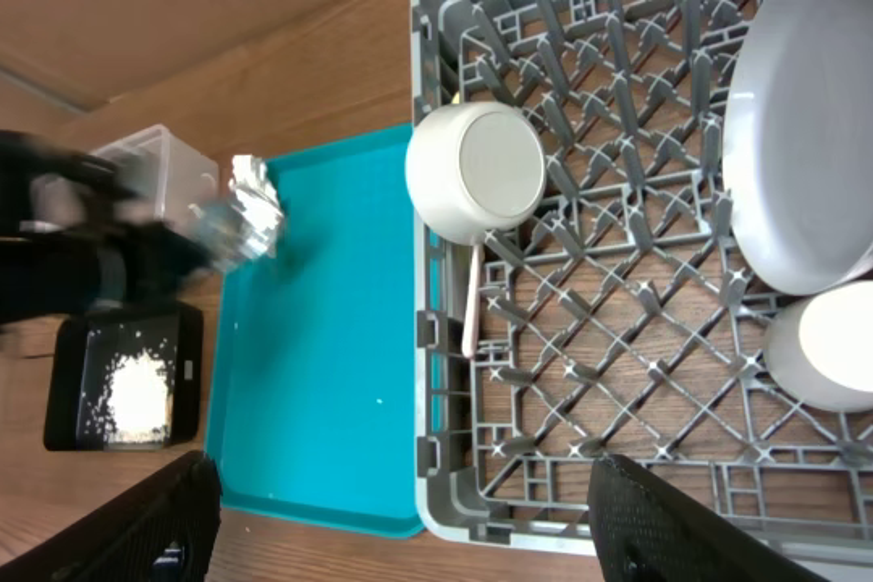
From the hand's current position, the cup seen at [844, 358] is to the right.
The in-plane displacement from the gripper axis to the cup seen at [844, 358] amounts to 22.5 cm to the right and 7.2 cm down.
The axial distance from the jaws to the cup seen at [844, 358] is 15.7 cm.
